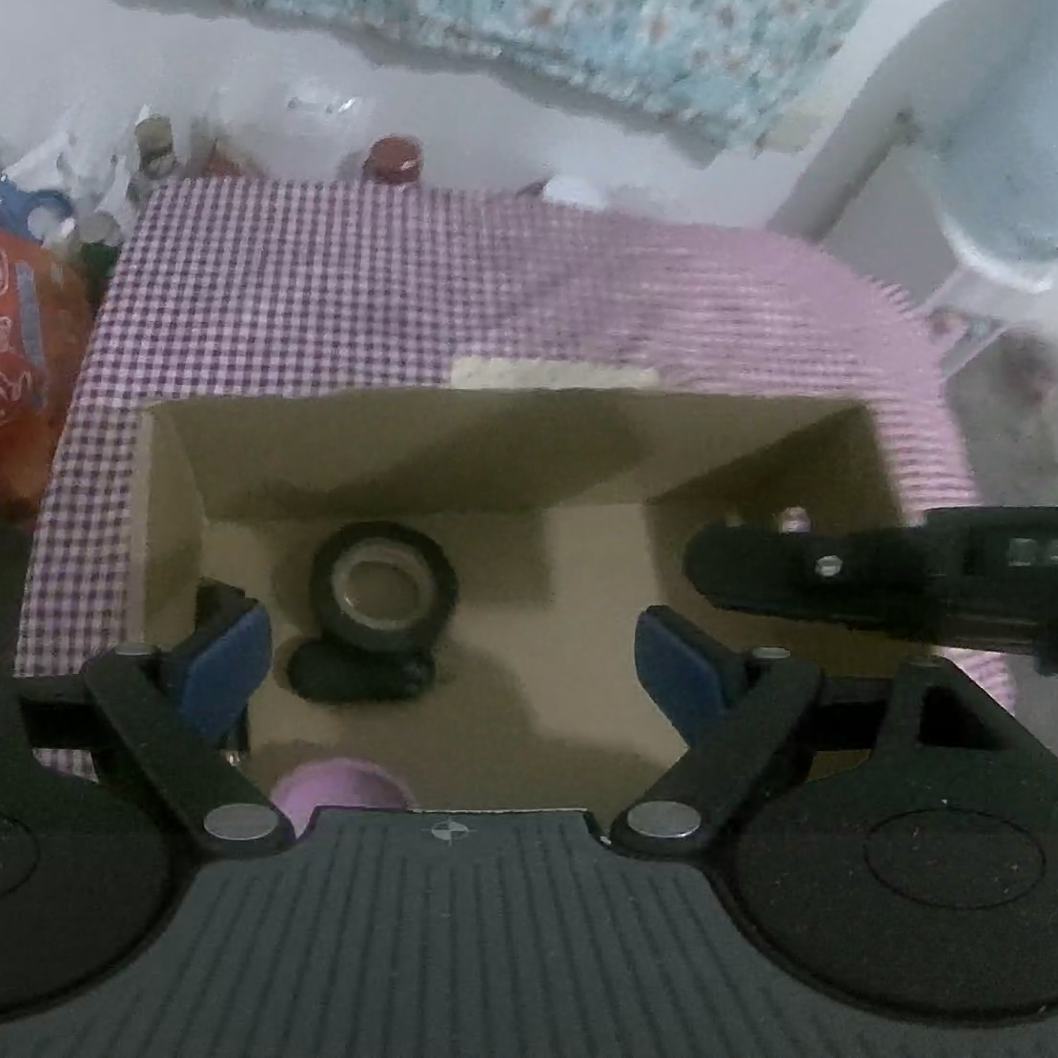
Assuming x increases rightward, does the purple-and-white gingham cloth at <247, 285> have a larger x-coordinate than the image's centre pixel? no
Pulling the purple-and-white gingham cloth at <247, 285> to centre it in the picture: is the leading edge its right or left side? right
